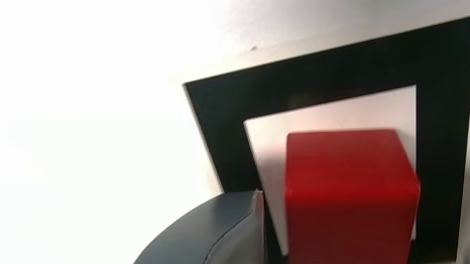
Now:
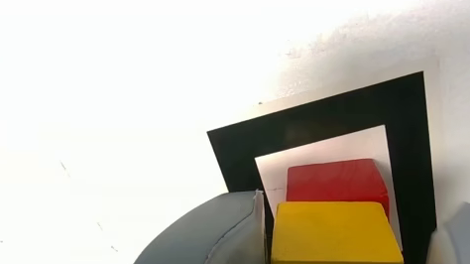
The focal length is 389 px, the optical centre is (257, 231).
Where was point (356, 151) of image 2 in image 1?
[376, 117]
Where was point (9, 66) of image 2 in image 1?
out of view
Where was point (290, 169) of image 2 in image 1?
[289, 136]
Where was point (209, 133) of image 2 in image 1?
[186, 85]
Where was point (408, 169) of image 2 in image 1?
[437, 143]
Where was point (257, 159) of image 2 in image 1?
[247, 122]
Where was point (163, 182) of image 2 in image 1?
[128, 145]
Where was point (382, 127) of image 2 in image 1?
[412, 88]
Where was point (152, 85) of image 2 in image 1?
[107, 15]
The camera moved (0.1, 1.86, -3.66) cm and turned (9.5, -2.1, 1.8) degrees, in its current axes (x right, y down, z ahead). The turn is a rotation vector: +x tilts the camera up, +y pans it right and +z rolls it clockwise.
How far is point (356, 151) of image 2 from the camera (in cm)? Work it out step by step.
Match in image 1: (376, 117)
Lens distortion: small
With the camera's turn undone = (376, 117) rotated by (-9.5, 2.1, -1.8) degrees = (385, 180)
Disparity in x = 385 - 356 = 29 px
Pixels from centre = 385 - 257 = 128 px
Depth = (focal length * move right - pixels from centre * move ahead) / disparity = (389 * 0.1 - 128 * (-3.66)) / 29 = (38.9 - (-468.48)) / 29 = 507.38 / 29 = 17.5 cm
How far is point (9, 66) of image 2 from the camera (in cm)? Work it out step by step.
Match in image 1: out of view, so can't triangulate
Depth by eye ~ 17.6 cm
